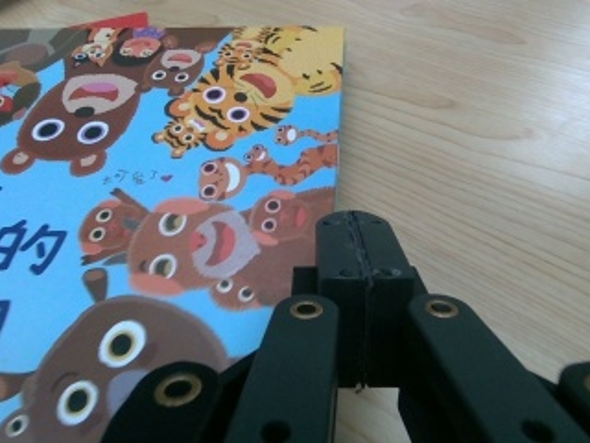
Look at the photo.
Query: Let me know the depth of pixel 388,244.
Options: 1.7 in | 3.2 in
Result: 3.2 in
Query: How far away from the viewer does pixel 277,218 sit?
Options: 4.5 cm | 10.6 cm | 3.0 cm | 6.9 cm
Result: 10.6 cm
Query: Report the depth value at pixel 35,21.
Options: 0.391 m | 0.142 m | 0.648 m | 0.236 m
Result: 0.236 m
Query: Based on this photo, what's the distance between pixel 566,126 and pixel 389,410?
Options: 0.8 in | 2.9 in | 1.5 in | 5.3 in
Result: 5.3 in
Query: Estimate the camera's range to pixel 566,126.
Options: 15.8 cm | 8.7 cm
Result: 15.8 cm
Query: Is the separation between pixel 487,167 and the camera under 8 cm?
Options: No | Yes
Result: No
